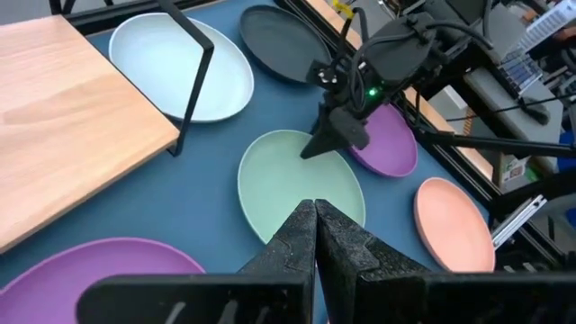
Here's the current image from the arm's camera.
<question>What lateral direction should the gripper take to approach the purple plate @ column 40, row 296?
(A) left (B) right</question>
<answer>A</answer>
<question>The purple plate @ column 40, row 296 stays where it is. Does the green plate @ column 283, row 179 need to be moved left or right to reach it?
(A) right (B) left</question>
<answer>B</answer>
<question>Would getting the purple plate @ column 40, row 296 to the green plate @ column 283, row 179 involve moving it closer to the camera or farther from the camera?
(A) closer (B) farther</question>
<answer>B</answer>
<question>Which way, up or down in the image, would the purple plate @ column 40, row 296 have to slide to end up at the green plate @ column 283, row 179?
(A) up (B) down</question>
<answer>A</answer>
